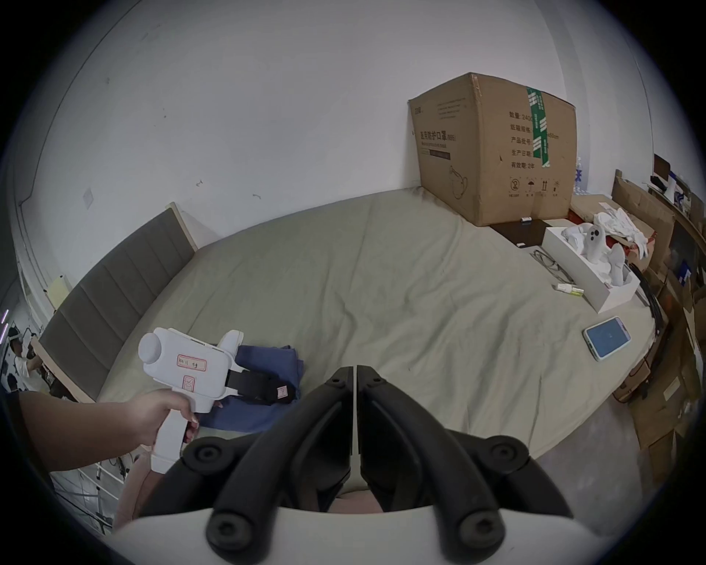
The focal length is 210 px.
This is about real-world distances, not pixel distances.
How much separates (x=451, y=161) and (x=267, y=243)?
81.1cm

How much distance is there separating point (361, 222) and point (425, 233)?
0.867ft

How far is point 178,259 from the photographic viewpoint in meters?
0.975

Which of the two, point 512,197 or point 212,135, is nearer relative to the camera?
point 512,197

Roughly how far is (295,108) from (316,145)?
9.28 inches

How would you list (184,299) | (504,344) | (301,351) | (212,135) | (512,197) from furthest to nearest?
(212,135) → (184,299) → (512,197) → (301,351) → (504,344)

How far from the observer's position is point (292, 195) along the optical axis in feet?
3.497

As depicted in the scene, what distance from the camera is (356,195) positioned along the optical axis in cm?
109.3

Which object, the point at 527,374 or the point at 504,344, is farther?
the point at 504,344

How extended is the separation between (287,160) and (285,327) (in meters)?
0.933

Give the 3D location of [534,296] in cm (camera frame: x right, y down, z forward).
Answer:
(38.5, 2.9, 33.1)

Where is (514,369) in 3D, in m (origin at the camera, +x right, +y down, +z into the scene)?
(0.254, 0.135, 0.245)

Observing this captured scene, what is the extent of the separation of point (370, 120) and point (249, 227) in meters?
0.925

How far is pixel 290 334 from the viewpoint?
1.326 ft

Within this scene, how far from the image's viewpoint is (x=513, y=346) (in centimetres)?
27.3

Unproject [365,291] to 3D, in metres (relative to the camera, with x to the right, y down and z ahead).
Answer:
(0.028, 0.020, 0.457)

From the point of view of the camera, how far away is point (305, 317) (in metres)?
0.434

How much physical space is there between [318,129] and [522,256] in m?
1.036

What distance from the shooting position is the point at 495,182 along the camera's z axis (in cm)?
50.2

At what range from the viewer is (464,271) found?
1.449ft

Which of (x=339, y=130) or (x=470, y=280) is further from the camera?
(x=339, y=130)

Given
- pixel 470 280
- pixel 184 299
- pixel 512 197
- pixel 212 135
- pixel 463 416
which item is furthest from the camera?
pixel 212 135

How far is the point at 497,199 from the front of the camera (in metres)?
0.536
